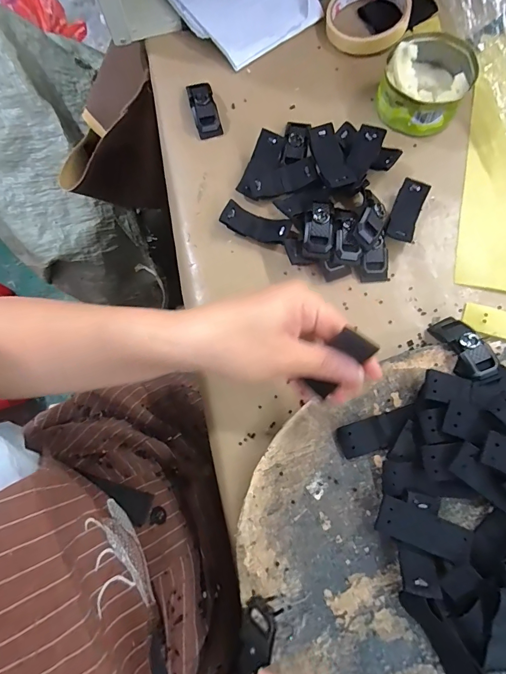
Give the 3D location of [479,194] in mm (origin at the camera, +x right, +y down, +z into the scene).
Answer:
(224, -141, 369)

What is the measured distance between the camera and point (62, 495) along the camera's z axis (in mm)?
225

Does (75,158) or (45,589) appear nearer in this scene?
(45,589)

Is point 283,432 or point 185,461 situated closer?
point 283,432

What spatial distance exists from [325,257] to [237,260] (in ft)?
0.276

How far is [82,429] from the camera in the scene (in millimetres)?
377

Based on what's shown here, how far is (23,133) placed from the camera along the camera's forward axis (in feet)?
2.394

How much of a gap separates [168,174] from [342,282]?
218mm

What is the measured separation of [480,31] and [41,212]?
0.759m

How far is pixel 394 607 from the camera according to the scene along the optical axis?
0.882 ft

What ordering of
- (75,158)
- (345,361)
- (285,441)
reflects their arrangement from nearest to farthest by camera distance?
1. (345,361)
2. (285,441)
3. (75,158)

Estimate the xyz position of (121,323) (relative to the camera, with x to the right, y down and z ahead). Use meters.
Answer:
(-0.085, -0.009, 0.241)

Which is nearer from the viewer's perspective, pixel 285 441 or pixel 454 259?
pixel 285 441

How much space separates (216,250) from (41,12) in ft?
4.751

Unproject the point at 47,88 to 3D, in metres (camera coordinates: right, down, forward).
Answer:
(-0.412, -0.498, 0.748)

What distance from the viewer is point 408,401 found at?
0.994 feet

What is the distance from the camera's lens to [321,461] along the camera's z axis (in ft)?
0.966

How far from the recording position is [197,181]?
379 mm

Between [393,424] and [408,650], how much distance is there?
0.155m

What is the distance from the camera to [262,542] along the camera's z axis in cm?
28.1

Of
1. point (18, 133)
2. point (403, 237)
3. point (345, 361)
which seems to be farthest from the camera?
point (18, 133)

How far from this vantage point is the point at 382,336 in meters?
0.334

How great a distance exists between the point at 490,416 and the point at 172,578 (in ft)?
0.929
